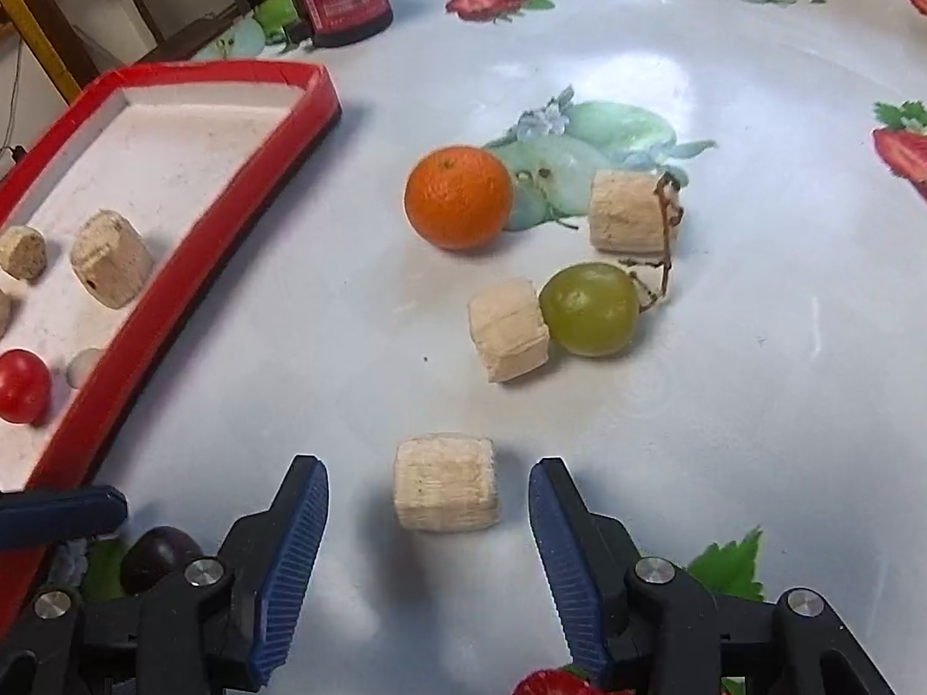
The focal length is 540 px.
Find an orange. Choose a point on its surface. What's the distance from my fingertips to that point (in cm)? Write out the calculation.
Where the fingertips would meet: at (429, 480), depth ≈ 12.9 cm
Orange: at (456, 199), depth ≈ 16.4 cm
Ahead = object depth - fingertip depth = 16.4 - 12.9 = 3.5 cm
Right of the fingertips ≈ 0.9 cm
Down from the fingertips ≈ -7.8 cm
Total distance = √(ahead² + right² + down²) = √(3.5² + 0.9² + (-7.8)²) = 8.6 cm
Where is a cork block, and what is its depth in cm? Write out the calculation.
Location: (509, 336)
Edge pixels: (493, 284), (523, 374)
Span in pixels = √((523 - 493)² + (374 - 284)²) = 95 px
Physical span ≈ 2.5 cm
Depth = focal length × physical span / span in pixels = 540 × 2.5 / 95 = 14.2 cm
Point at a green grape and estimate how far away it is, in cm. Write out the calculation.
Location: (587, 301)
Edge pixels: (578, 264), (604, 355)
Span in pixels = √((604 - 578)² + (355 - 264)²) = 95 px
Physical span ≈ 2.6 cm
Depth = focal length × physical span / span in pixels = 540 × 2.6 / 95 = 14.8 cm
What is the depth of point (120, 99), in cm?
30.7
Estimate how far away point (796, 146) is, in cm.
17.3
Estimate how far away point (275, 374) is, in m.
0.17
